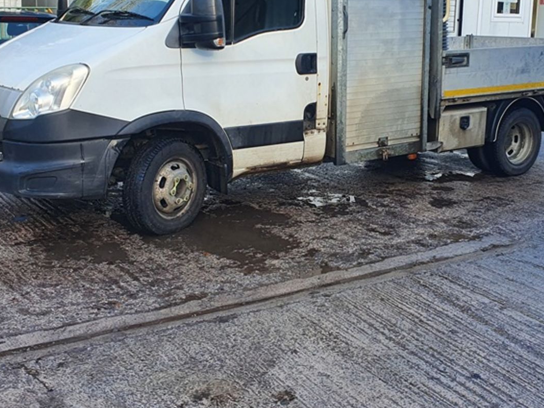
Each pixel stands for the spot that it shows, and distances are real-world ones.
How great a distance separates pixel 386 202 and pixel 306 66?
1.71m

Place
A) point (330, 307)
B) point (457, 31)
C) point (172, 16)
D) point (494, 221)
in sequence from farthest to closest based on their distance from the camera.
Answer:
point (457, 31)
point (494, 221)
point (172, 16)
point (330, 307)

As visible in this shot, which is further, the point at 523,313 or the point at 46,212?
the point at 46,212

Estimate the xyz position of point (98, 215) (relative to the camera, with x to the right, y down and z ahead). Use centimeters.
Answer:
(-149, 9, 671)

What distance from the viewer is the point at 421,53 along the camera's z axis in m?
7.28

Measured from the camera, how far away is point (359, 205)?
731cm

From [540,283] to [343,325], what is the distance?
1614mm

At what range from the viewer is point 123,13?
6.00 metres

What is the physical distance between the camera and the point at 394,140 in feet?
23.8

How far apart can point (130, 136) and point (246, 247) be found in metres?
1.24

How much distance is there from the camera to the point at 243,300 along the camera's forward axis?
4.97 m

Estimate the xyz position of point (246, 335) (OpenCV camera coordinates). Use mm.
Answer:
(-140, 746, 4460)

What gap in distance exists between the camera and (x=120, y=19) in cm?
594

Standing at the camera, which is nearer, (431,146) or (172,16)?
(172,16)

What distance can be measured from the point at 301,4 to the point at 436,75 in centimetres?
173

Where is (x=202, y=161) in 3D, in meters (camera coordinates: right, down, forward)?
(-0.56, -0.35, 6.22)

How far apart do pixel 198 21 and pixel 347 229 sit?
7.11 ft

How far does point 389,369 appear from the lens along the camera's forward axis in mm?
4055

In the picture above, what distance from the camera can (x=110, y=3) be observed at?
6.22 m

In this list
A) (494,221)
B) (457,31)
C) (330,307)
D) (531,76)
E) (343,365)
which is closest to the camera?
(343,365)

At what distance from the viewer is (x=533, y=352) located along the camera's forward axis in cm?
424

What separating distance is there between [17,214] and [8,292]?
1780mm

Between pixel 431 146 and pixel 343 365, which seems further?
pixel 431 146
